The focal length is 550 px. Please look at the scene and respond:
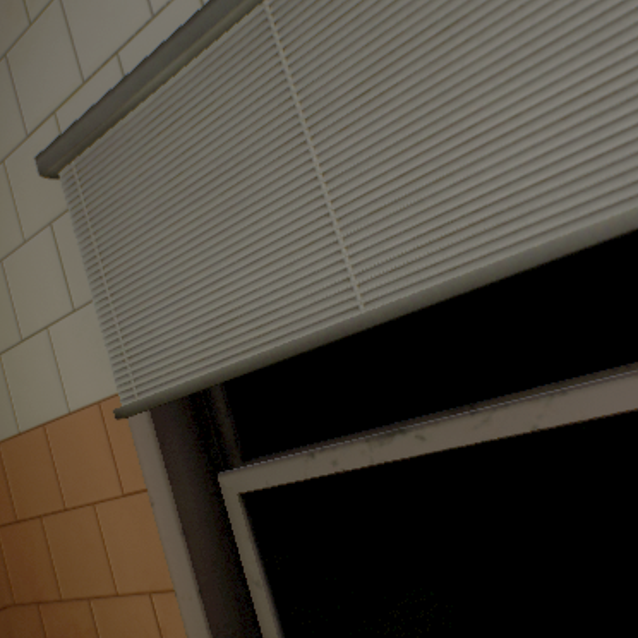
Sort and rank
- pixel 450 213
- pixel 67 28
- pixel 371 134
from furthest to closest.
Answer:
pixel 67 28 → pixel 371 134 → pixel 450 213

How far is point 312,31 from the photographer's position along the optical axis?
0.99 m

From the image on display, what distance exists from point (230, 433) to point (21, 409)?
67 centimetres

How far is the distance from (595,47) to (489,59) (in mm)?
130

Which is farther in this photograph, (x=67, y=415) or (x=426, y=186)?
(x=67, y=415)

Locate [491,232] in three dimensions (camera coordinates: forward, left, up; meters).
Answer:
(0.86, -0.24, 0.12)

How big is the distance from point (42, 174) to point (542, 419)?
1.20 m

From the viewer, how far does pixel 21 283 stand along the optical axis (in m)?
1.49

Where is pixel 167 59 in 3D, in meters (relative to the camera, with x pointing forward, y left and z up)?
(1.10, 0.30, 0.50)

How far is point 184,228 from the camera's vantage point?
1.12m

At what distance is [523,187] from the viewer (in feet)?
2.77

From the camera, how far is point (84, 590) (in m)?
1.38

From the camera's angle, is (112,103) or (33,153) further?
(33,153)

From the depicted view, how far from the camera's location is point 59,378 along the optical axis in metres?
1.42

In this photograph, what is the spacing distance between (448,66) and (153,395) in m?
0.80

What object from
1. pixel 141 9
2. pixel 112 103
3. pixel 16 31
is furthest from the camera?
pixel 16 31

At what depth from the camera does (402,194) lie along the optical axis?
921 mm

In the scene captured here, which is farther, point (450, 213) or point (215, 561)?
point (215, 561)

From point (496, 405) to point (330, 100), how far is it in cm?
61

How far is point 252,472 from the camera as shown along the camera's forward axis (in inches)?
49.3

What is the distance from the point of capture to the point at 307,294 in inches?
39.1

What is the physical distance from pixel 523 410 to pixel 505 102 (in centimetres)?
50

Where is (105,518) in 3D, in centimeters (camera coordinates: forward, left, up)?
(134, 57, -53)
